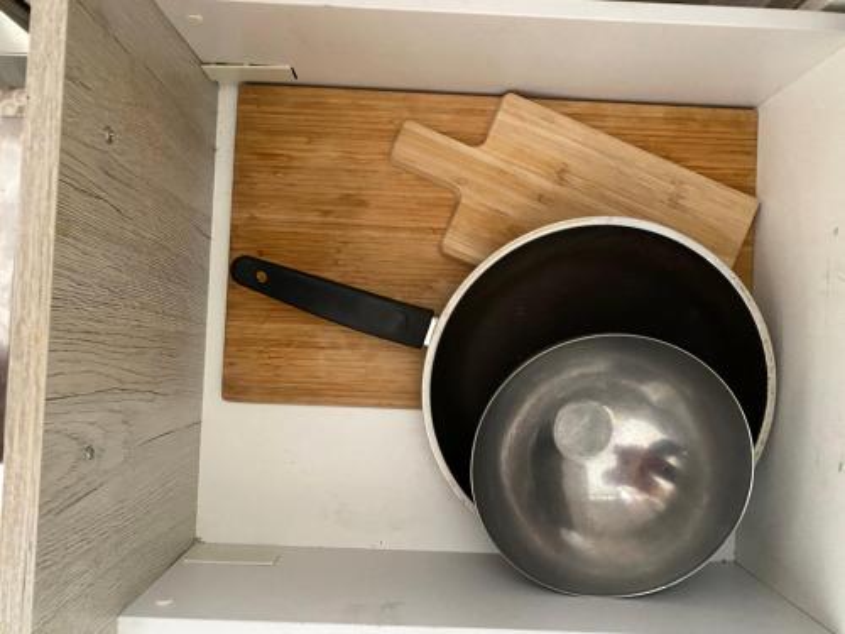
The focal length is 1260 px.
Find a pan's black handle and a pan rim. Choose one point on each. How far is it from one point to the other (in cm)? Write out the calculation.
Pan's black handle: pixel (335, 301), depth ~ 97.2 cm
Pan rim: pixel (594, 224), depth ~ 94.2 cm
Difference in the image plane ~ 20.4 cm
Depth difference = 97.2 - 94.2 = 3.0 cm
Distance = sqrt(difference in the image plane**2 + depth difference**2) = sqrt(20.4**2 + 3.0**2) = 20.6 cm
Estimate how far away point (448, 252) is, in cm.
100.7
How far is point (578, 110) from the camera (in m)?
1.018
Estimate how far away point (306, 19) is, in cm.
87.9
